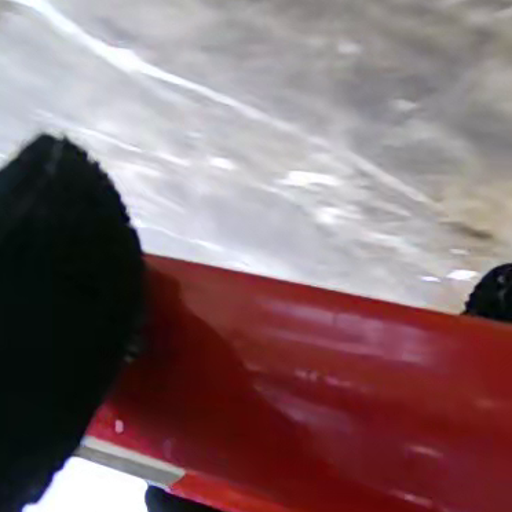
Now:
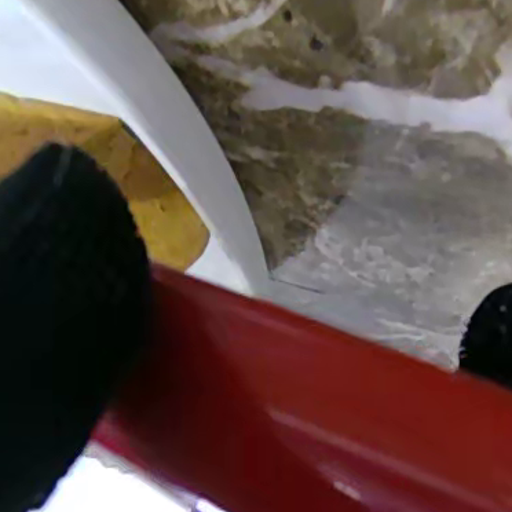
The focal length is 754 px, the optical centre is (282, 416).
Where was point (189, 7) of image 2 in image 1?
out of view
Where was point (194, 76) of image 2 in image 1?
out of view
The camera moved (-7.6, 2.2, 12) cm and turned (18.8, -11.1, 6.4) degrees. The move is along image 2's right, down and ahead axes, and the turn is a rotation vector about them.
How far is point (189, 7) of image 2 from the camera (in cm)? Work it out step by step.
In image 1: out of view, so can't triangulate
Depth by eye ≈ 15.4 cm
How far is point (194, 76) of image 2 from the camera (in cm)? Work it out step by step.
In image 1: out of view, so can't triangulate
Depth by eye ≈ 17.0 cm
